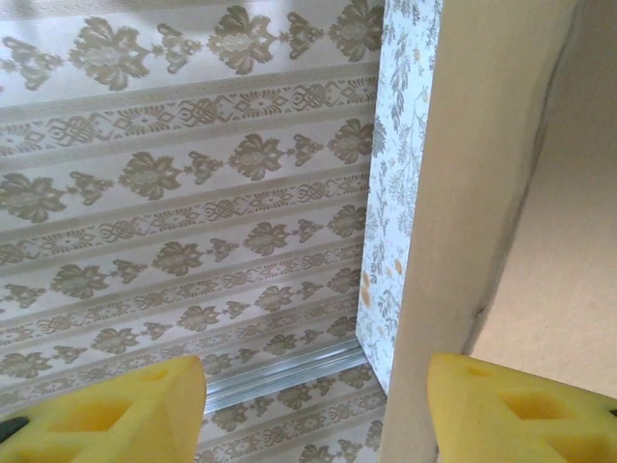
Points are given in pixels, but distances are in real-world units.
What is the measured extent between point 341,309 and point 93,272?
0.45 m

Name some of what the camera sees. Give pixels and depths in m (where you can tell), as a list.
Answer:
- box (453,193)
- wall (174,193): 0.489 m

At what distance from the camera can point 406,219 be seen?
1.546ft

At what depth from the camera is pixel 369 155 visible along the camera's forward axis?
0.55 m

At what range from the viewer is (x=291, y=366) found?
0.80 meters

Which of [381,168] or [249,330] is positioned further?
[249,330]

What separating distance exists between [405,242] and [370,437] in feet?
1.44

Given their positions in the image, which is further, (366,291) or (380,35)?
(366,291)

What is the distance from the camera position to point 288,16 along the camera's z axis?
403 millimetres

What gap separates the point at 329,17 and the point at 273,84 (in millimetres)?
95

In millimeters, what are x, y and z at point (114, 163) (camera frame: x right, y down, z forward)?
(-232, -80, 441)

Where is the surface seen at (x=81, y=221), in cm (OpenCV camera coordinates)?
(-29.0, -1.2, 47.1)

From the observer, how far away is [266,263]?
0.62m

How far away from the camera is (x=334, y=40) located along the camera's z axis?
0.43 meters

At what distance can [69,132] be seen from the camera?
15.94 inches

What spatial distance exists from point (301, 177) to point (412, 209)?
6.56 inches

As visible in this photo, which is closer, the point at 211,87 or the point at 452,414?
the point at 452,414

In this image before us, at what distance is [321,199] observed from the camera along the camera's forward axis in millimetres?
571
